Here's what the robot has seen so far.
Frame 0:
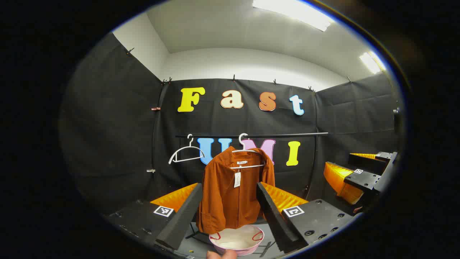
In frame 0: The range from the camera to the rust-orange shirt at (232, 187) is 55.0 cm.
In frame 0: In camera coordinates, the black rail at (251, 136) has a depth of 57.6 cm.
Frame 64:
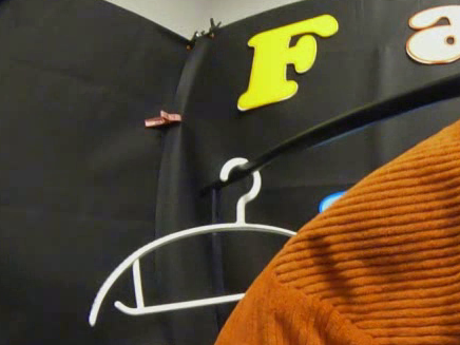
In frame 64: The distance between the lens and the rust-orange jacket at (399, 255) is 9.0 cm.
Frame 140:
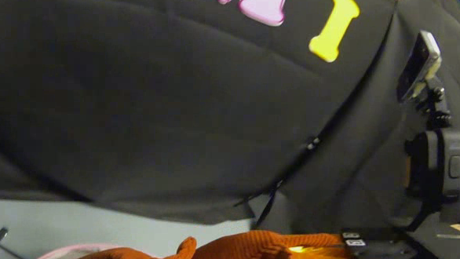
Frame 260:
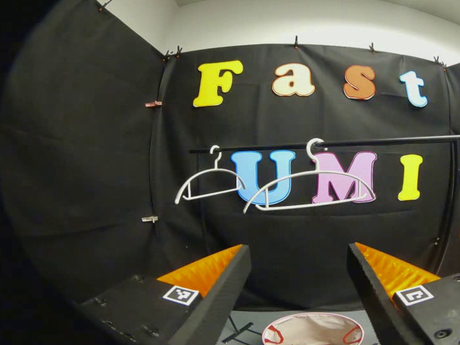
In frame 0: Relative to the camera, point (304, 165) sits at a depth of 108.8 cm.
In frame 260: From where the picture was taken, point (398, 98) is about 80.6 cm away.
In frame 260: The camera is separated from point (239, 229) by 110.0 cm.
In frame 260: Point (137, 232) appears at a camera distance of 101.7 cm.
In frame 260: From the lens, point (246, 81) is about 106.7 cm away.
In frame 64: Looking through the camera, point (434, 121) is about 61.6 cm away.
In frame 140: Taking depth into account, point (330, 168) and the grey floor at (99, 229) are 108.3 cm apart.
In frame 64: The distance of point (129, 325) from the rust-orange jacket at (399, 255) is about 89.3 cm.
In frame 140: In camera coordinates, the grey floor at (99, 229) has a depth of 79.7 cm.
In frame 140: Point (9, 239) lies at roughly 55.5 cm from the camera.
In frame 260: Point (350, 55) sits 88.9 cm from the camera.
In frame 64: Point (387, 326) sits 8.6 cm from the camera.
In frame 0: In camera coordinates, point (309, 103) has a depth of 117.9 cm.
